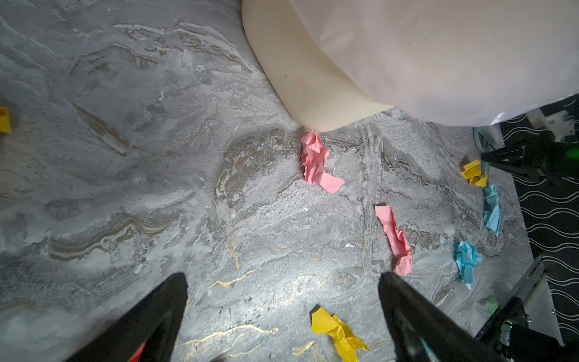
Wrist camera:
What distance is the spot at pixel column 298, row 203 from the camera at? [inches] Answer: I'd estimate 9.6 in.
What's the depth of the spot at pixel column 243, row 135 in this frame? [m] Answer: Somewhere near 0.224 m.
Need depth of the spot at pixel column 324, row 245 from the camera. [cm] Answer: The camera is 25.2 cm from the spot at pixel column 324, row 245.
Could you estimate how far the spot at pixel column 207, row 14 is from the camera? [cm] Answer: Roughly 22.3 cm from the viewpoint.
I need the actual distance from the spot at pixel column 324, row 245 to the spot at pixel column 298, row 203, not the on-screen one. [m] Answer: Roughly 0.061 m in a straight line.
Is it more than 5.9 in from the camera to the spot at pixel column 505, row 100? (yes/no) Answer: No
